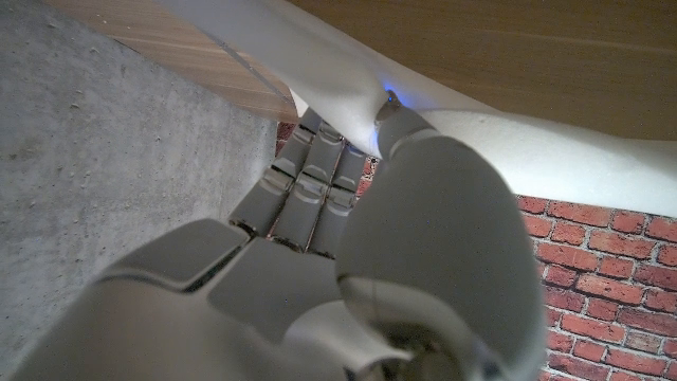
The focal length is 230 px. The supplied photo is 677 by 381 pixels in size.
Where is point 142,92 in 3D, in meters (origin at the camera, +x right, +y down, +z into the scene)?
(-0.387, -0.190, 0.453)

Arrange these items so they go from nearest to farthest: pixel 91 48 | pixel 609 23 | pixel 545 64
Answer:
pixel 609 23 → pixel 545 64 → pixel 91 48

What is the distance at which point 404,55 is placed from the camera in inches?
10.55

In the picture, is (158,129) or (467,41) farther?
(158,129)

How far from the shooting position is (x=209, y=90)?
1.964 feet

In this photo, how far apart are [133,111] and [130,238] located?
0.771 feet

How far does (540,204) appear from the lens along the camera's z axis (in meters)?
0.77

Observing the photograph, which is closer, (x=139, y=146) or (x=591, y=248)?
(x=139, y=146)

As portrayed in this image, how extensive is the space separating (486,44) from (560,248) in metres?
0.85

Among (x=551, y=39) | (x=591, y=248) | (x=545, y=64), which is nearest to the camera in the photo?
(x=551, y=39)

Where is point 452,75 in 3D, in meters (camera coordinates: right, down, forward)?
(0.137, -0.143, 0.294)

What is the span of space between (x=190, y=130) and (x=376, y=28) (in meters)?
0.54

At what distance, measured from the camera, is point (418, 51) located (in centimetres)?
25.5

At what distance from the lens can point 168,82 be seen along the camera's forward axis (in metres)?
0.50

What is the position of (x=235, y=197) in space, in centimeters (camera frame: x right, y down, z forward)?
(-37.5, -0.5, 81.9)

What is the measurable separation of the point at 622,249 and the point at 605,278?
0.328ft

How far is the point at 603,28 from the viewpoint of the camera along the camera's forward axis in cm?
18.0

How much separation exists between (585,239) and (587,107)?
2.262 feet

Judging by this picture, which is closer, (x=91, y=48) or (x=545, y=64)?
(x=545, y=64)

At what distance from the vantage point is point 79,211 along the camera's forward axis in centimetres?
39.0

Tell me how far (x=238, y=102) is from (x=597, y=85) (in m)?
0.72

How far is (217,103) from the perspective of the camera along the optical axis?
0.65 meters

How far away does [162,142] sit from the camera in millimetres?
514
